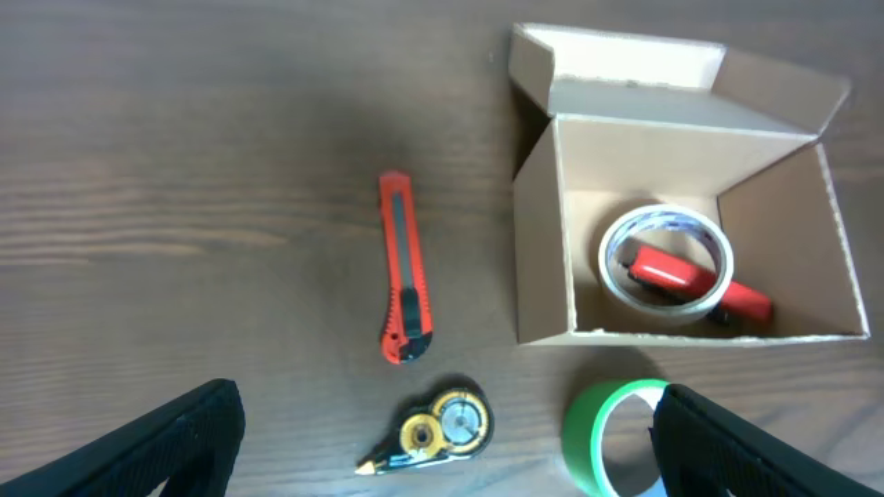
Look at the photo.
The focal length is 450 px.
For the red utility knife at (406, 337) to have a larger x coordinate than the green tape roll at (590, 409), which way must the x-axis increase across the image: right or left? Left
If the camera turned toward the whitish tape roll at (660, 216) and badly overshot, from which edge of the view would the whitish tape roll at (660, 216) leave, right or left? Left
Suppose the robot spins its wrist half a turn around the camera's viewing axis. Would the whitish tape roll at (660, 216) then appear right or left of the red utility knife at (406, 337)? Left
